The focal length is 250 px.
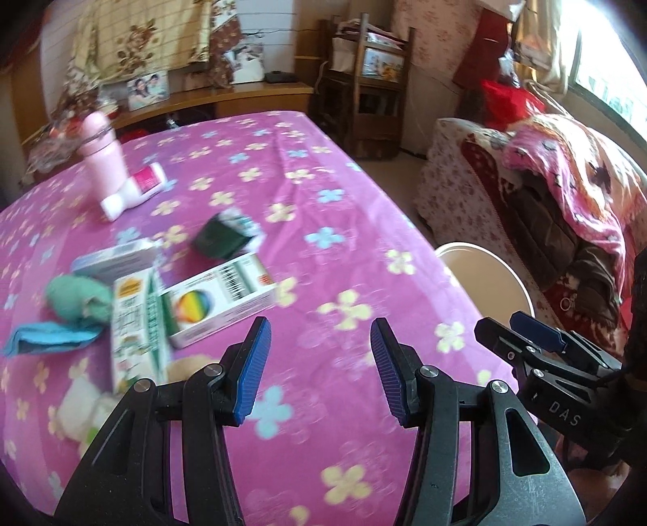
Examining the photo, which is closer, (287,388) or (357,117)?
(287,388)

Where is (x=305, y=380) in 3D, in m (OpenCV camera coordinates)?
(-0.013, 0.095, 0.189)

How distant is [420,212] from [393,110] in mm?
769

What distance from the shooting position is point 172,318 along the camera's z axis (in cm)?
18.1

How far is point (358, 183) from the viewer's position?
393 mm

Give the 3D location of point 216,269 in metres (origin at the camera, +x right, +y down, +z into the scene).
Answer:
(-0.097, 0.004, 0.219)

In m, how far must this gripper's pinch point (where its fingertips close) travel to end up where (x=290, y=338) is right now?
0.091

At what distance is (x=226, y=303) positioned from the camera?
0.197m

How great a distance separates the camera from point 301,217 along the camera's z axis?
12.58 inches

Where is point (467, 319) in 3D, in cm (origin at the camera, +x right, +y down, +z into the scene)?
(16.6, 6.2, 24.1)

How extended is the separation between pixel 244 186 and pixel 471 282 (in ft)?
1.684

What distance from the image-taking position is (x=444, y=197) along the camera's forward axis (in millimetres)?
855

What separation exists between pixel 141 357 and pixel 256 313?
11.4 centimetres

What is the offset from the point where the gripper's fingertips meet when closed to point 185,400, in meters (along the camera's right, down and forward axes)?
(-0.041, 0.007, -0.071)

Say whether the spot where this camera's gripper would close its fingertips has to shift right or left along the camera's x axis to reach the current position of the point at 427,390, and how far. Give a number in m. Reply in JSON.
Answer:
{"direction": "right", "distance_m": 0.036}

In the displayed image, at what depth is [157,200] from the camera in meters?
0.322

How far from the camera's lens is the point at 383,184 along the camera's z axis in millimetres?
1233

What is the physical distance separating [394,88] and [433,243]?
977 mm

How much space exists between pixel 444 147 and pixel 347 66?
808 millimetres

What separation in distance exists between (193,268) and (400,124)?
149.3 cm

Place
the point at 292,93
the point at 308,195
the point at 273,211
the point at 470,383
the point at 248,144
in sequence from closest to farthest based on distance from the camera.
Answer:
the point at 470,383 < the point at 273,211 < the point at 308,195 < the point at 248,144 < the point at 292,93

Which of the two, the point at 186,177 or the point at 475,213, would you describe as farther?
the point at 475,213

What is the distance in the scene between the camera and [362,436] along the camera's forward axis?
0.161m

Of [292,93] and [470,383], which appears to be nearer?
[470,383]

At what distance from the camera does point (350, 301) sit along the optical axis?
24.3cm

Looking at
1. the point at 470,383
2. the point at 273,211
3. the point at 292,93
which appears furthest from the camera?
the point at 292,93

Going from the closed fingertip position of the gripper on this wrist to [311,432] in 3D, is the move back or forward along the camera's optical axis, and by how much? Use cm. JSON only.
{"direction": "forward", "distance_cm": 3.0}
